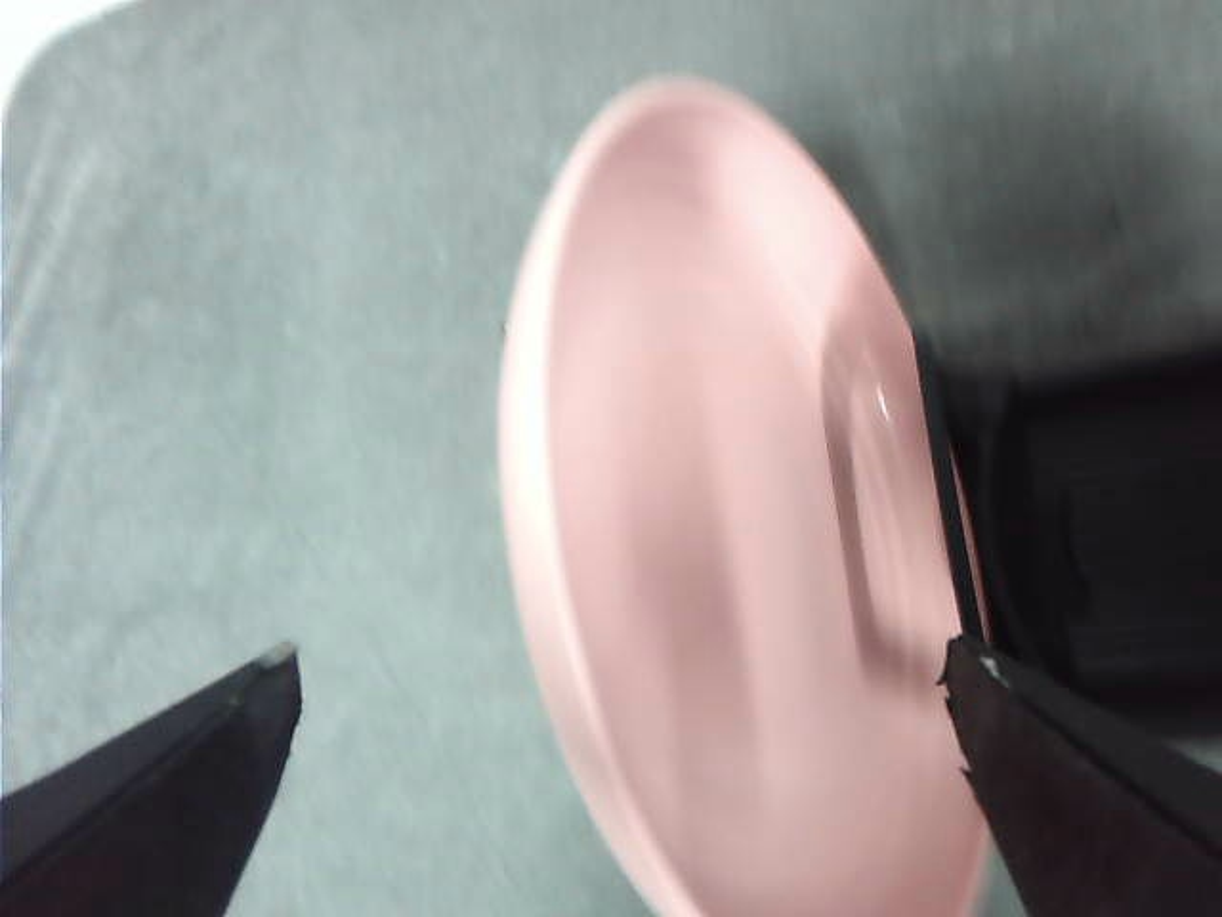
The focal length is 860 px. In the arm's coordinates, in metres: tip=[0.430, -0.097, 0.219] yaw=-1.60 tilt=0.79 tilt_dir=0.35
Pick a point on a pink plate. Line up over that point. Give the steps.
Pink plate: pixel (728, 553)
Going straight down, the gripper lands at: (776, 717)
Gap right in the picture ≈ -0.007 m
Gap up in the picture ≈ 0.039 m
Picture right, in the arm's axes = (cos(yaw), sin(yaw)) = (cos(-1.60), sin(-1.60)) = (-0.029, -1.000)
Picture up, in the arm's axes = (-sin(yaw), cos(yaw)) = (1.000, -0.029)
Move = gap right × picture right + gap up × picture up = -0.007 × (-0.029, -1.000) + 0.039 × (1.000, -0.029) = (0.039, 0.006) m
New position = tip + move = (0.430, -0.097) + (0.039, 0.006) = (0.469, -0.091) m
Length of the move = √(0.039² + 0.006²) = 0.039 m
Lined up before moving (within 0.02 m)? 0.039 ≥ 0.02, so no
